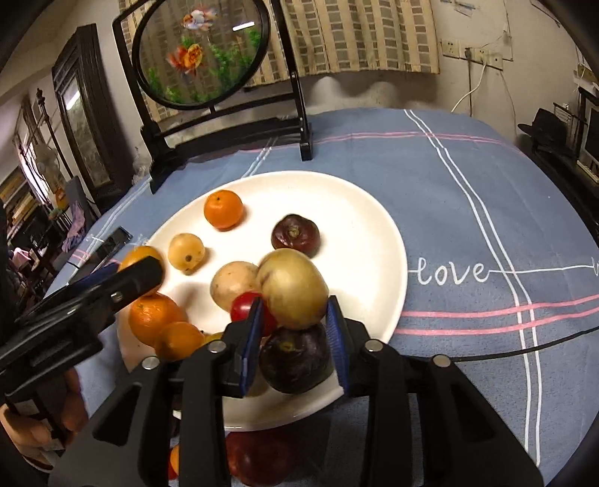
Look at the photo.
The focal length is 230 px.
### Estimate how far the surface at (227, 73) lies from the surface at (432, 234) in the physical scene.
Around 414 mm

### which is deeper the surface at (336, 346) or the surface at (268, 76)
The surface at (268, 76)

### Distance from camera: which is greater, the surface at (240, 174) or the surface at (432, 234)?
The surface at (240, 174)

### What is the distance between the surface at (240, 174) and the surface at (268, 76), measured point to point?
Around 615 mm

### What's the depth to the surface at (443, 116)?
Around 372 mm

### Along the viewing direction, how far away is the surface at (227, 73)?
Around 321 mm

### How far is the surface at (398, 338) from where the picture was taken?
Around 133 mm

